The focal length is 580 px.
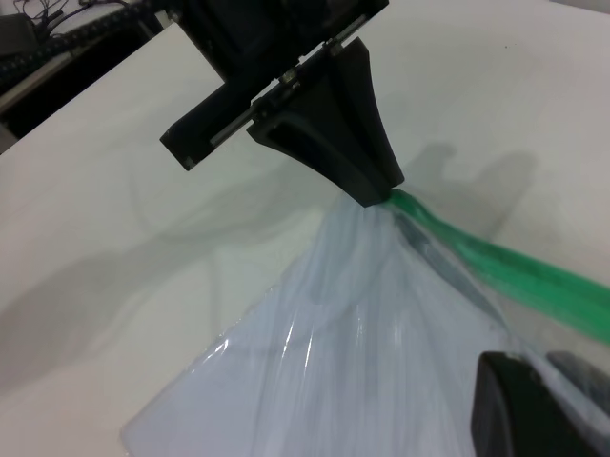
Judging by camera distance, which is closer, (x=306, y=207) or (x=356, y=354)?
(x=356, y=354)

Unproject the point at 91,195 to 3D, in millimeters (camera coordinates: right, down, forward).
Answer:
(-210, -38, 588)

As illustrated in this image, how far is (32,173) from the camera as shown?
0.681 m

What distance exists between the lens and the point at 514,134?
38.7 cm

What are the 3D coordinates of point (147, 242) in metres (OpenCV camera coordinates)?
(-0.130, 0.008, 0.494)

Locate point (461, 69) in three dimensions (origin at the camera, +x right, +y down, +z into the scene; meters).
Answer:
(0.126, -0.128, 0.455)

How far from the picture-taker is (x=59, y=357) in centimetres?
44.9

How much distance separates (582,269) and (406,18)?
1.059ft

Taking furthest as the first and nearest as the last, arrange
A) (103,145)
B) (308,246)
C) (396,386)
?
(103,145) > (308,246) > (396,386)

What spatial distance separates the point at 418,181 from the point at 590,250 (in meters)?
0.122

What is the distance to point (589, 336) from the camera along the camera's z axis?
0.273 m

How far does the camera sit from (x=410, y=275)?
1.095ft

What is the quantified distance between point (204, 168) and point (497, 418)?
45.6cm

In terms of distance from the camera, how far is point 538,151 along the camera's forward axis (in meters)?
0.369

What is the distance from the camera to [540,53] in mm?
427

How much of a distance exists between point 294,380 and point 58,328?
23.8 centimetres

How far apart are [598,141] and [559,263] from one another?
93 mm

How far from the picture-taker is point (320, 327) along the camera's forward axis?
0.345 metres

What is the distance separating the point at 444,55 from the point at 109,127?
15.31 inches

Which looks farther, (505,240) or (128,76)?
(128,76)

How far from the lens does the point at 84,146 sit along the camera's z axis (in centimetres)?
66.8

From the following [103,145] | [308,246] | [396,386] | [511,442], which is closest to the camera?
[511,442]

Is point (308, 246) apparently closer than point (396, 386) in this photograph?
No
